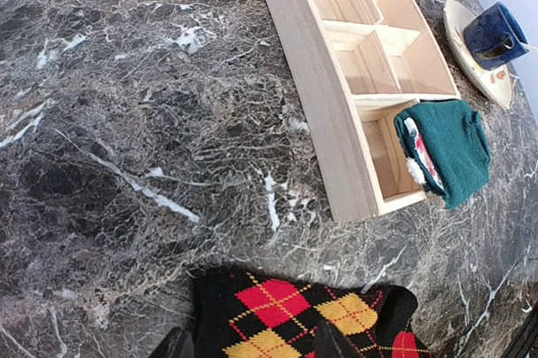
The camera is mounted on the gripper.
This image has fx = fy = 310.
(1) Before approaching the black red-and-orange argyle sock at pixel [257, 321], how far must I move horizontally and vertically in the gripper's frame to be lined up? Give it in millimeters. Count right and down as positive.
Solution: 5, 78
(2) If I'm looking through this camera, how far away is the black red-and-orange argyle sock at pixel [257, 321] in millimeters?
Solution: 187
